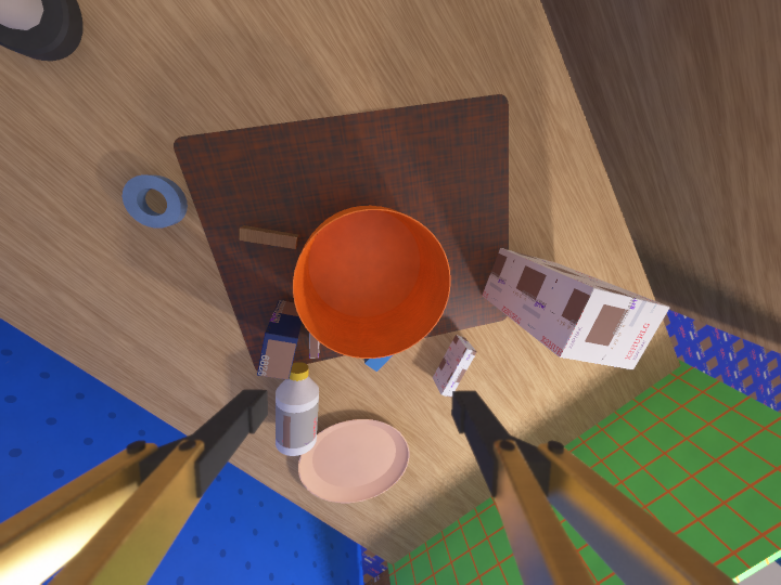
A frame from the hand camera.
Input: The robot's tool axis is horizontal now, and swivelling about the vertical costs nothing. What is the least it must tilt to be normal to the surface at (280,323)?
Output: 0 degrees.
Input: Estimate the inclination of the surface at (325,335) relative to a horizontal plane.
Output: 89 degrees.
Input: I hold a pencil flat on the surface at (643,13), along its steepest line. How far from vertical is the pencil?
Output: 0 degrees.
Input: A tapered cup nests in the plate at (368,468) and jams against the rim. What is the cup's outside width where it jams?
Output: 201 millimetres.
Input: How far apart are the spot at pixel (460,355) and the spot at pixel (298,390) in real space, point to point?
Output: 256 millimetres.
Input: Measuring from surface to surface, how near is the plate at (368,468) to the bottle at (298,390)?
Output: 9 millimetres.
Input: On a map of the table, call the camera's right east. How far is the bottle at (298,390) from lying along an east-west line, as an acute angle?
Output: 83 degrees.
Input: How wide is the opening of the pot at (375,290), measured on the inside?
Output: 182 millimetres.
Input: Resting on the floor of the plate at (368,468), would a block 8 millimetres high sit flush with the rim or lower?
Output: Yep.
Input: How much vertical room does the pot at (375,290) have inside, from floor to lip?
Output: 104 millimetres.
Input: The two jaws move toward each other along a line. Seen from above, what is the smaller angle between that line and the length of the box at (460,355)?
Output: 67 degrees.
